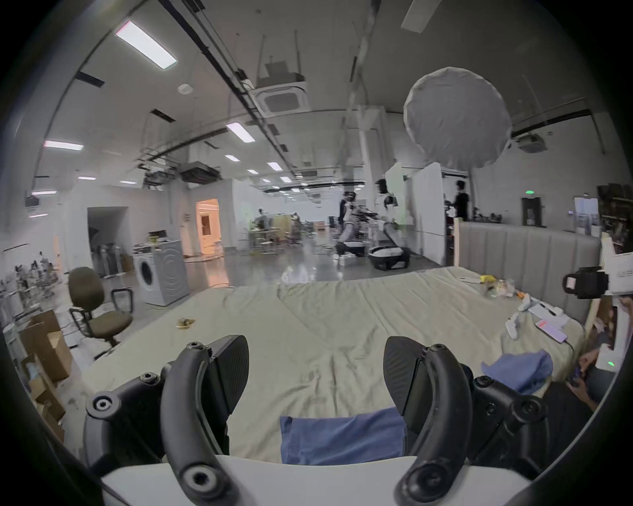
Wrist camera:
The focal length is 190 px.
Along the viewing direction, how far away is the spot at pixel 157,254?

1.85 m.

Along the viewing direction, how far away is the spot at pixel 290,276?

3.35 m.

Along the viewing direction, how far away is the spot at pixel 166,188?

5.92 m.

Along the viewing direction, how far away is the spot at pixel 262,111?

2.94 m.

Along the viewing direction, how far away is the spot at pixel 408,177?

3.82 m.

Along the viewing direction, how far away is the spot at pixel 430,289?

0.92 m.

Work out how far the spot at pixel 218,143 is from the camera's viewpoint.

6.45 m.

Determine the distance from the spot at pixel 430,289 to the spot at pixel 157,254.

2.86 m.

